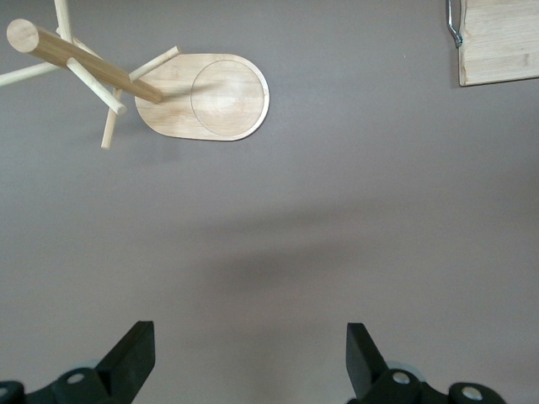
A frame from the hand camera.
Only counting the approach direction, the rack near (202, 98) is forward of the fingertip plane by 0.382 metres.
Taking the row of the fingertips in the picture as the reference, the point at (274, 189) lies above it.
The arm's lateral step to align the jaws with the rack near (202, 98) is 0.103 metres to the left.
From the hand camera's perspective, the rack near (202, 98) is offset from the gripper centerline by 0.204 metres up.
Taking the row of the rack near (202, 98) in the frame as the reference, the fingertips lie below it.
